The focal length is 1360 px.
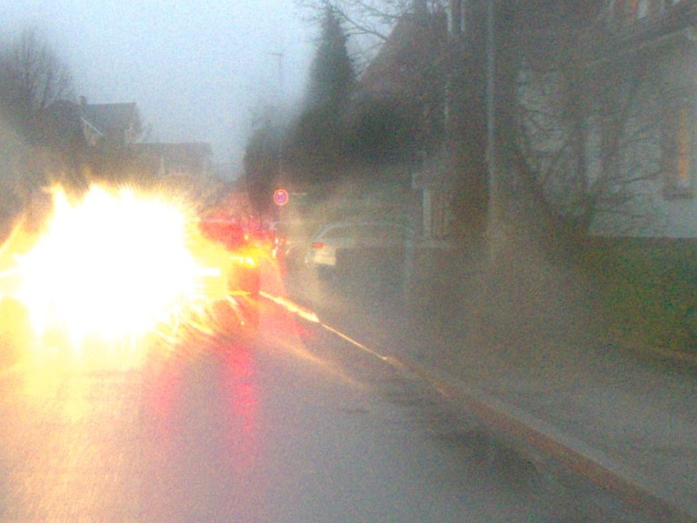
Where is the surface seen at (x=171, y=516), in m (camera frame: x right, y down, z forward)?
(-0.96, 1.31, 7.33)

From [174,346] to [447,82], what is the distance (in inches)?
268

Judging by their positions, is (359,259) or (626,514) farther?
(359,259)

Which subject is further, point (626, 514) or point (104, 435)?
point (104, 435)

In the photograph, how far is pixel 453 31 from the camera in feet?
78.5

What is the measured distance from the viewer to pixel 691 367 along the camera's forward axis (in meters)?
14.3

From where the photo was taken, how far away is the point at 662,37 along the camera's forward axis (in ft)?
80.3

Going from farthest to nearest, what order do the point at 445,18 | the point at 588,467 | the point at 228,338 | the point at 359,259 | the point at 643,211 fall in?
the point at 359,259 → the point at 643,211 → the point at 445,18 → the point at 228,338 → the point at 588,467

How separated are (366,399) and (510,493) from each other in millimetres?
4345

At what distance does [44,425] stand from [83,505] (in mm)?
2793

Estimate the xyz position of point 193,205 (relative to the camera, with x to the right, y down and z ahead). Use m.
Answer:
(-2.29, -0.79, 19.94)

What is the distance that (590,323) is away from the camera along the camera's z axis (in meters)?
17.5

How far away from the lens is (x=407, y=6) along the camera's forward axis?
24.8 meters

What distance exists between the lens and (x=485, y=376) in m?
13.4

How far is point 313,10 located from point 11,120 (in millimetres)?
20531

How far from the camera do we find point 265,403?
12.0 m

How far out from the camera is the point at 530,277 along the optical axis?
88.4ft

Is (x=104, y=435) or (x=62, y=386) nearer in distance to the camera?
(x=104, y=435)

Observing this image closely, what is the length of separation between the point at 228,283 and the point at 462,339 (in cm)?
396

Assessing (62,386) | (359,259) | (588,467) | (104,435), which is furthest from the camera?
(359,259)

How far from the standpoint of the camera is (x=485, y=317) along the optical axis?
73.8 feet

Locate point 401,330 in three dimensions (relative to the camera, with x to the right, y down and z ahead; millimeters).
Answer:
(741, 925, 19562)

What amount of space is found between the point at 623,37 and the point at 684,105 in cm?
267
